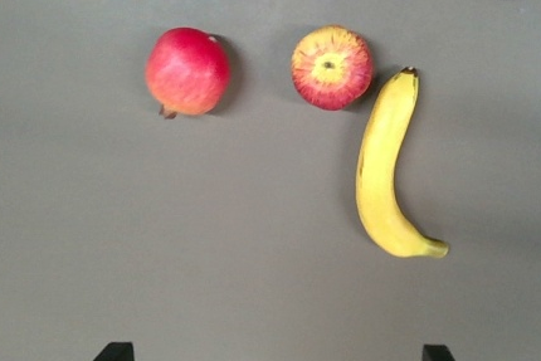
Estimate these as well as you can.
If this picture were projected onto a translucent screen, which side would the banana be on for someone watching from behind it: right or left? left
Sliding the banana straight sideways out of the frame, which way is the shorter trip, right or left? right
